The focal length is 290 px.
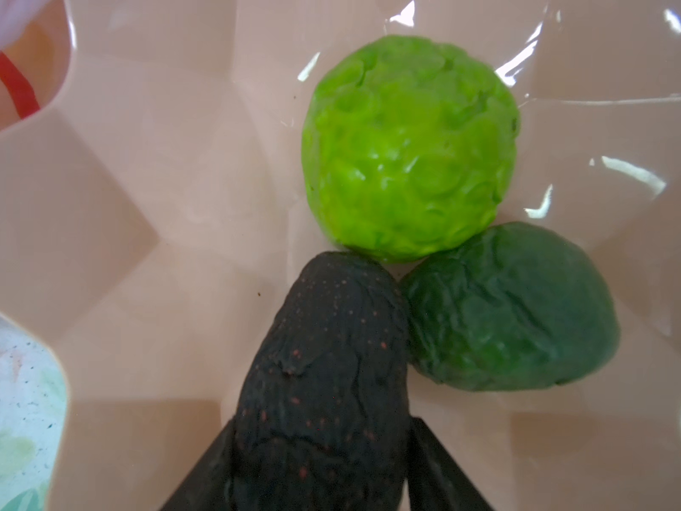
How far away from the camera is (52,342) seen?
0.283 feet

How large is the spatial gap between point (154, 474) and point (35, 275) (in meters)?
0.07

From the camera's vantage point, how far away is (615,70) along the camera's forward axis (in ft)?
0.34

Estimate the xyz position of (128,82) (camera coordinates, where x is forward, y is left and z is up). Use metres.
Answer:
(0.095, 0.071, 0.054)

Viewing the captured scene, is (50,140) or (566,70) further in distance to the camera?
(566,70)

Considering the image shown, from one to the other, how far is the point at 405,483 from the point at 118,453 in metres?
0.09

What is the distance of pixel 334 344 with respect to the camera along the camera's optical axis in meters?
0.08

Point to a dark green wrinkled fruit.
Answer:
(508, 310)

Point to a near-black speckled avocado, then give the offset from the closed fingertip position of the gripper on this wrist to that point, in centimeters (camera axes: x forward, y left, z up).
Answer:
(323, 376), offset (-2.0, -0.2, 2.7)

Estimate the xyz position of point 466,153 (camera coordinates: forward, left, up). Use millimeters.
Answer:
(78, -33, 25)

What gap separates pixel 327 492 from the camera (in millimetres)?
60

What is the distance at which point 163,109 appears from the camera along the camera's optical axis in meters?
0.10

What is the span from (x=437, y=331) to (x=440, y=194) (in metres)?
0.04

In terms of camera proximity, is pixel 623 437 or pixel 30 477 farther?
pixel 30 477

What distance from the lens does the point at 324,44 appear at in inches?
4.50

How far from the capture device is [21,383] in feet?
0.44

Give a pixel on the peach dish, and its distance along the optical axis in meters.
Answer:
(101,222), 0.096 meters

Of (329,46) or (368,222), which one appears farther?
(329,46)

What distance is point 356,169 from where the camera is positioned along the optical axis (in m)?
0.08
